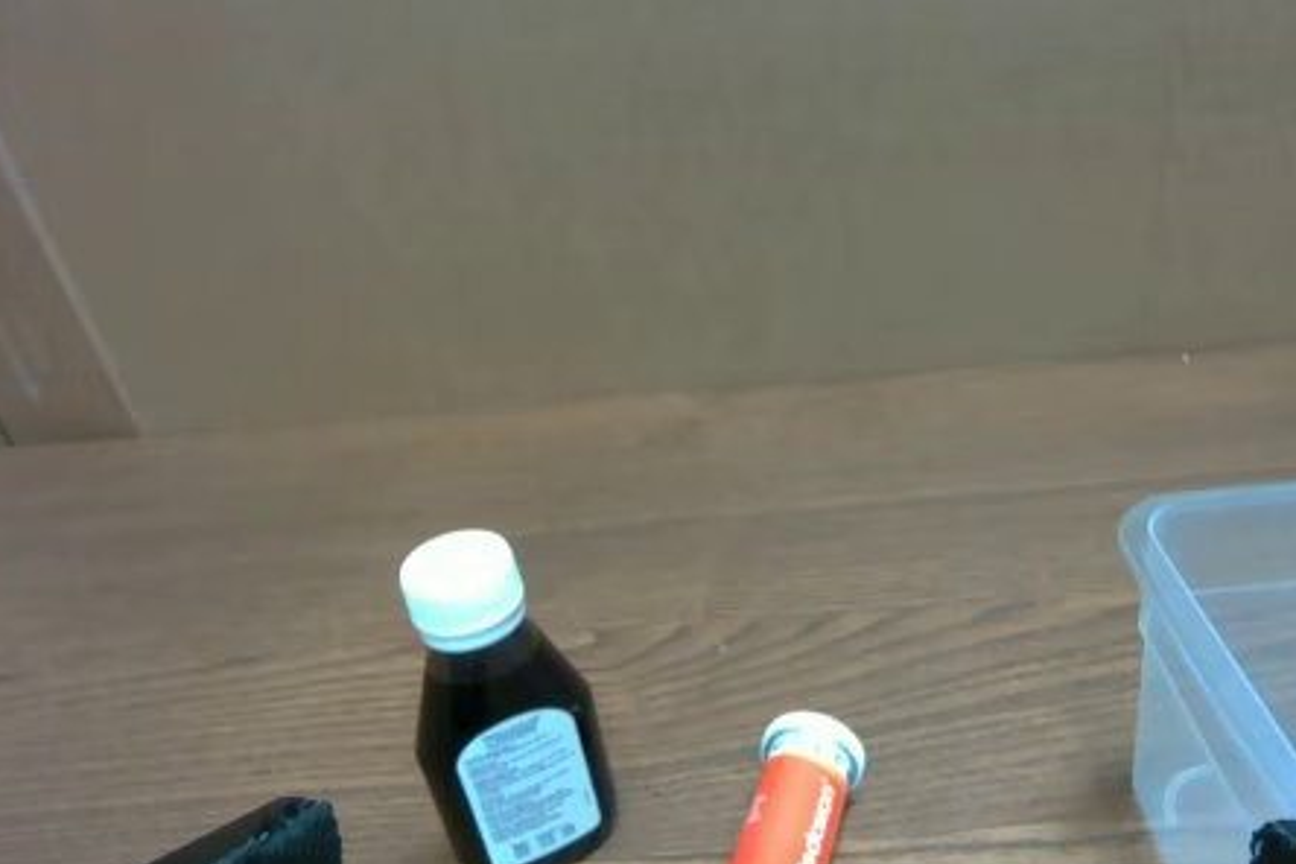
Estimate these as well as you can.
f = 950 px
Please state which is bigger in real life, the dark bottle or the white cap at (x=465, y=591).
A: the white cap
B: the dark bottle
-> B
with the white cap at (x=465, y=591) as reference, is the dark bottle up or down in the image
A: up
B: down
-> B
